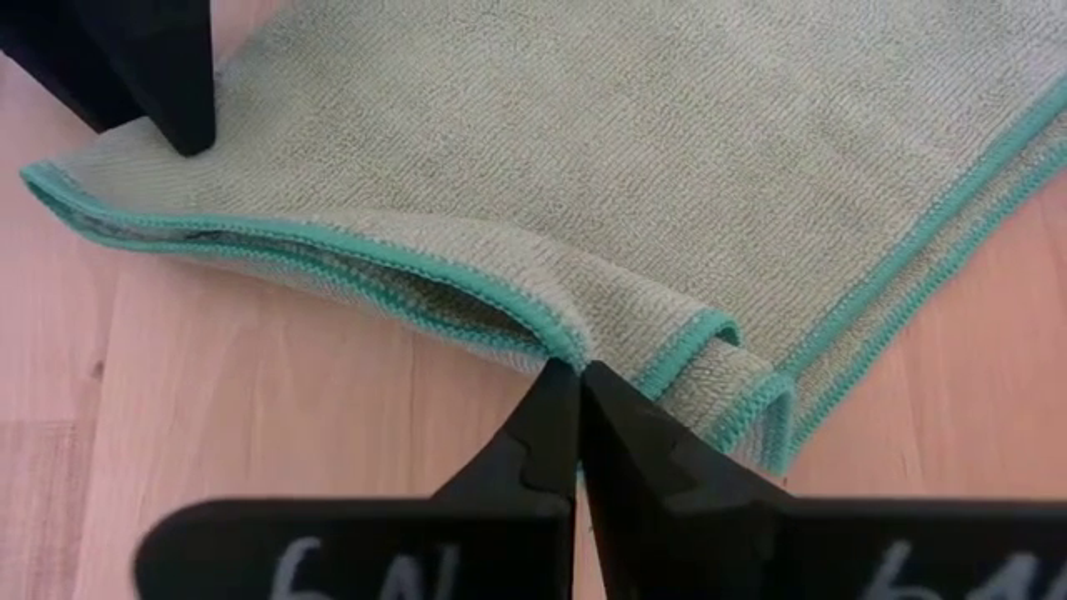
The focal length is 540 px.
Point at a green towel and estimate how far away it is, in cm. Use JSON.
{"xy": [672, 189], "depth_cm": 16.6}
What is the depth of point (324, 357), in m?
0.167
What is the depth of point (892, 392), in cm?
16.0
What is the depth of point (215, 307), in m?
0.172
